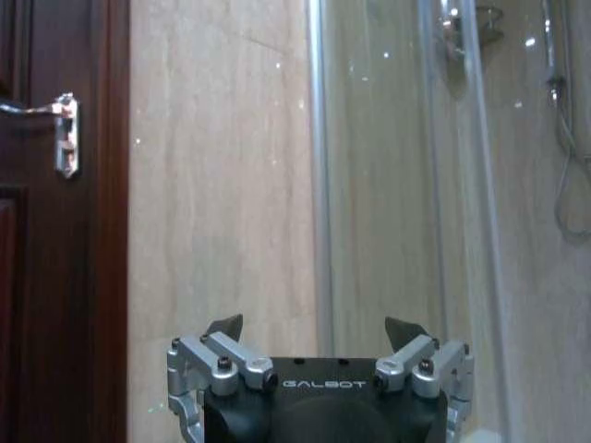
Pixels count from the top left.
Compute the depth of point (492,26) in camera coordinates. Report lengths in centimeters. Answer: around 128.5cm
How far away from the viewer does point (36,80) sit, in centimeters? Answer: around 67.8cm
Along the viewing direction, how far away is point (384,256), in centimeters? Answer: around 73.9cm
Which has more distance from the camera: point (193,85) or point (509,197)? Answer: point (509,197)
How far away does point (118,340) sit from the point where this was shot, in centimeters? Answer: around 62.5cm
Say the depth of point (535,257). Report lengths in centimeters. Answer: around 115.5cm
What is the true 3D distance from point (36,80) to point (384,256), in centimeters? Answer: around 85.3cm
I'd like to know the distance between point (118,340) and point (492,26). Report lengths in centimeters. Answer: around 159.6cm
